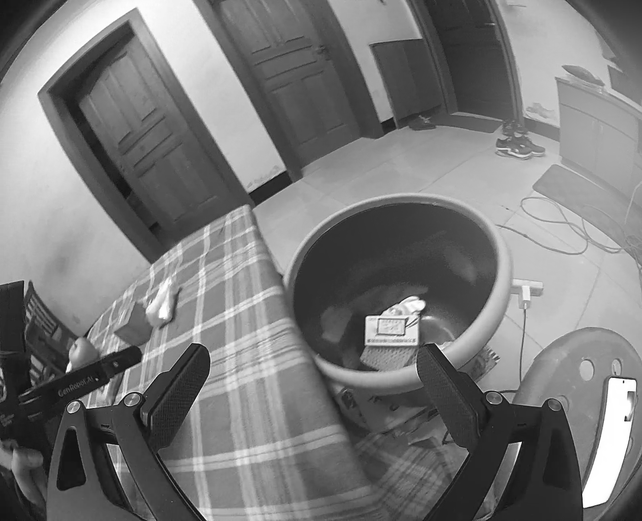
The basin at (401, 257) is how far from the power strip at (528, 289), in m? Close to 0.577 meters.
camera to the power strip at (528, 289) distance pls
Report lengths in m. The power strip at (528, 289) sits about 0.566 meters away.
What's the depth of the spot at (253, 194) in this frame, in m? Its depth is about 1.816 meters.
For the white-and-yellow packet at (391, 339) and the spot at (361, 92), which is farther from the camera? The spot at (361, 92) is deeper.
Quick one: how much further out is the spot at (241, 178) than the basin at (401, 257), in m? It's 1.346 meters farther away.
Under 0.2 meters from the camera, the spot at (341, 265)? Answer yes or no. no
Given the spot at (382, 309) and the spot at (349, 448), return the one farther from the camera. That's the spot at (382, 309).
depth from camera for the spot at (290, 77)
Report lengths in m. 1.561 meters or so.
